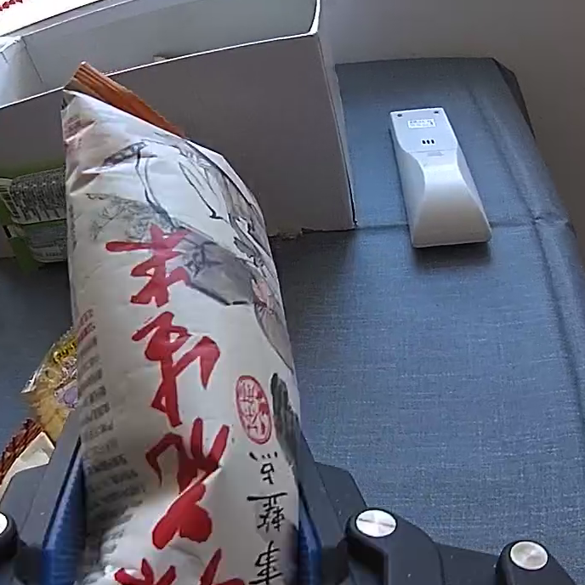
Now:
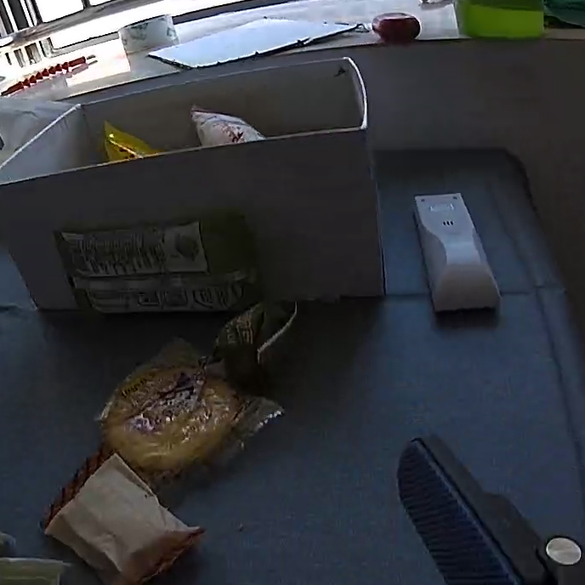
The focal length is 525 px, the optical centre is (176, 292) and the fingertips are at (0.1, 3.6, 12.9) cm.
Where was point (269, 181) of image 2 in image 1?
[211, 100]
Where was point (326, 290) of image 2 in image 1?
[285, 223]
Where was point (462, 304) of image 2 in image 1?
[445, 239]
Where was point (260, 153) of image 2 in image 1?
[198, 69]
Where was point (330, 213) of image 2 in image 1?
[277, 135]
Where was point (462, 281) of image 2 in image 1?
[445, 210]
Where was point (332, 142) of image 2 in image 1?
[279, 51]
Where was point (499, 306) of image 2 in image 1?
[489, 240]
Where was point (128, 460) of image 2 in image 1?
[54, 438]
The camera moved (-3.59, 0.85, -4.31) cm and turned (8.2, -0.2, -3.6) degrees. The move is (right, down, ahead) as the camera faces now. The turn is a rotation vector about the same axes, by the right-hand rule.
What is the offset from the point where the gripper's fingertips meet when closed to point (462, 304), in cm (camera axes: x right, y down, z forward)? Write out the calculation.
Same point in image 1: (445, 239)
Lens distortion: too large to triangulate
Depth ≈ 29.4 cm
Right of the camera ≈ 17.9 cm
Down from the camera ≈ 0.8 cm
Offset = (right, down, depth) - fingertips = (17.9, 0.8, 29.4) - (0.1, 3.6, 12.9) = (17.8, -2.8, 16.5) cm
Is that point where the fingertips would close? no
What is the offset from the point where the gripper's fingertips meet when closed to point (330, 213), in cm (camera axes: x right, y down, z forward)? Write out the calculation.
Same point in image 1: (277, 135)
Lens distortion: small
With the camera's turn undone = (277, 135) rotated by (-8.2, 0.2, 3.6) degrees = (283, 220)
Disparity in x = 283 - 330 = -47 px
Pixels from centre = 283 - 176 = 107 px
Depth = (focal length * move right - pixels from centre * move ahead) / disparity = (525 * (-3.59) - 107 * (-4.31)) / (-47) = (-1884.75 - (-461.17)) / (-47) = -1423.58 / (-47) = 30.3 cm
Right of the camera ≈ 9.2 cm
Down from the camera ≈ -4.7 cm
Offset = (right, down, depth) - fingertips = (9.2, -4.7, 30.3) - (0.1, 3.6, 12.9) = (9.1, -8.3, 17.4) cm
Is that point where the fingertips would close? no
